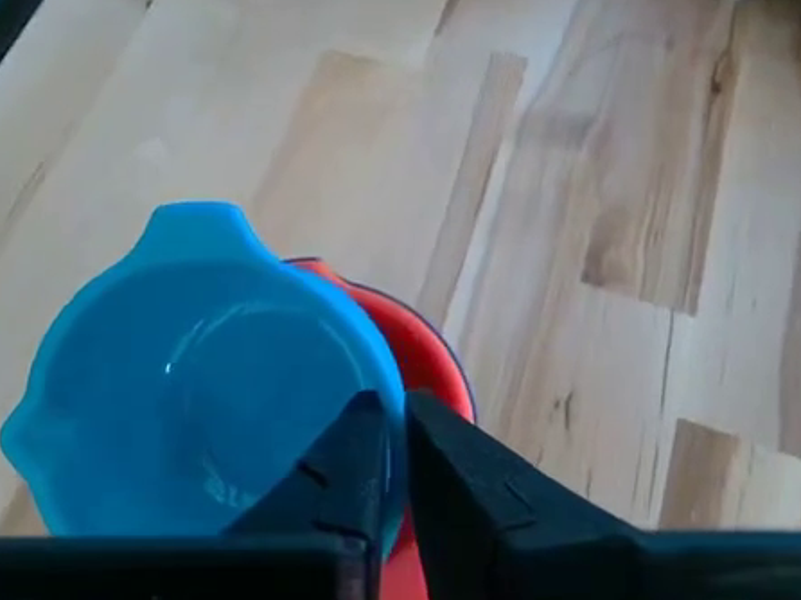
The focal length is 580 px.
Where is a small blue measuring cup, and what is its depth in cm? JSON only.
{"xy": [211, 354], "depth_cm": 12.4}
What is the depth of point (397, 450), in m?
0.097
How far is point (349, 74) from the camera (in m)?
0.259
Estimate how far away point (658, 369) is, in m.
0.211
